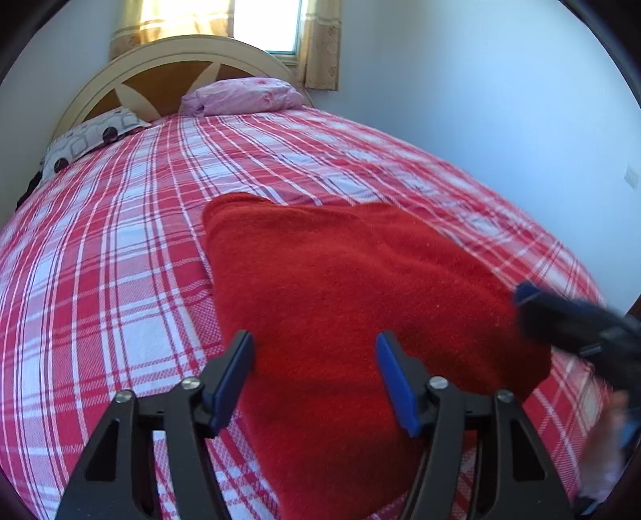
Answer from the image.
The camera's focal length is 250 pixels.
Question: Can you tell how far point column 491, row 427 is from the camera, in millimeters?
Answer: Maybe 51 millimeters.

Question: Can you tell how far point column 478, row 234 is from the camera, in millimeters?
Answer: Maybe 327 millimeters.

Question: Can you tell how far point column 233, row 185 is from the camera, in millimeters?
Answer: Maybe 356 millimeters.

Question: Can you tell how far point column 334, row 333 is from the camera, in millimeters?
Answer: Maybe 129 millimeters.

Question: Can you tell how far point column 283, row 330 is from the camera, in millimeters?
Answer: Maybe 130 millimeters.

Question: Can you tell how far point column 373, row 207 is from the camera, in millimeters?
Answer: Maybe 263 millimeters.

